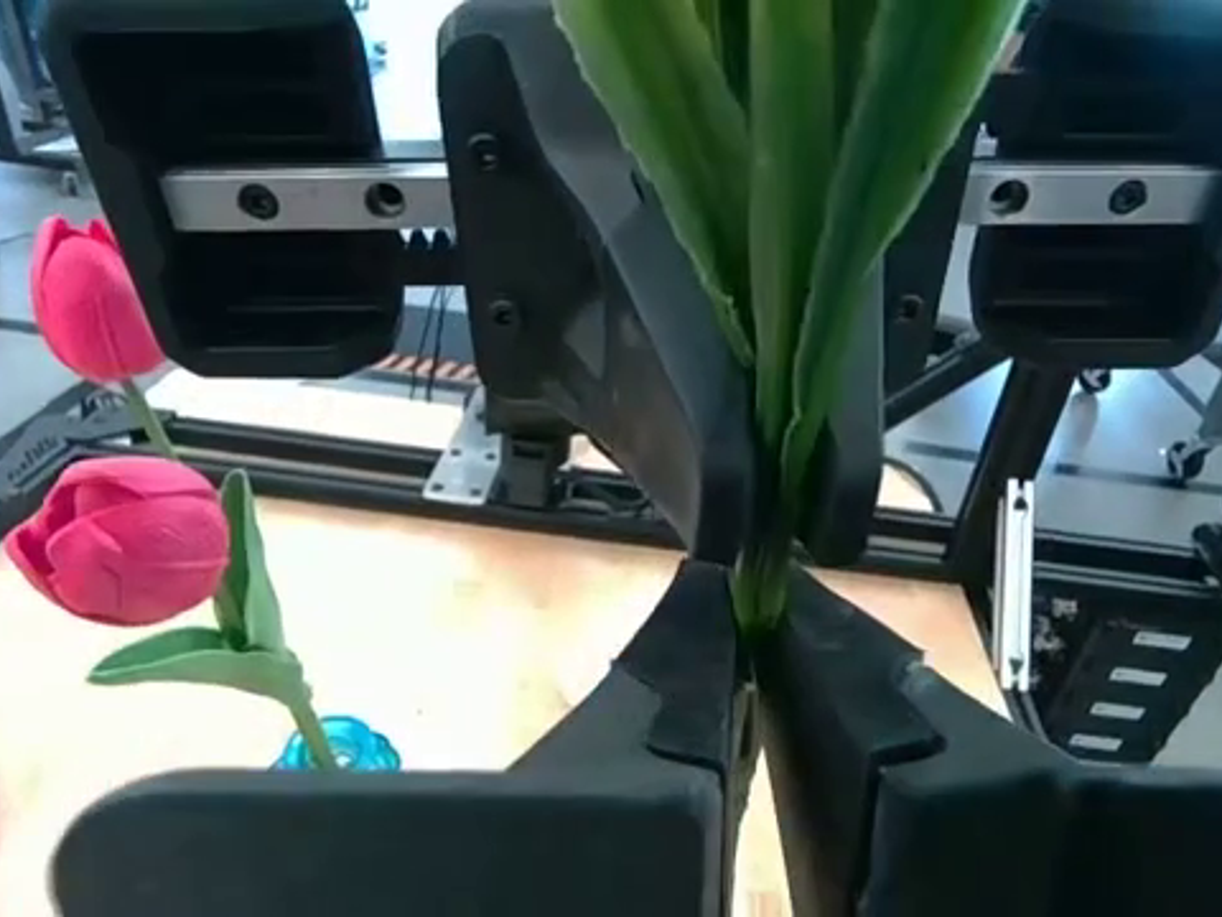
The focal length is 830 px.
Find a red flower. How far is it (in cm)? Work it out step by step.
Position in the image: (120, 548)
Edge pixels: (60, 481), (198, 602)
Span in pixels = sqrt((198 - 60)^2 + (602 - 481)^2) = 184 px
Actual span: about 3.8 cm
Distance = focal length * actual span / span in pixels = 830 * 3.8 / 184 = 17.1 cm
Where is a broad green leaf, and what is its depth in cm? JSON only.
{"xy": [187, 658], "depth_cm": 20.9}
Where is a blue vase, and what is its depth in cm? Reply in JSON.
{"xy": [344, 737], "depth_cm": 33.7}
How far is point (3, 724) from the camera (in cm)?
46.4
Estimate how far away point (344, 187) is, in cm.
12.8
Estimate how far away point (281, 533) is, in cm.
63.3
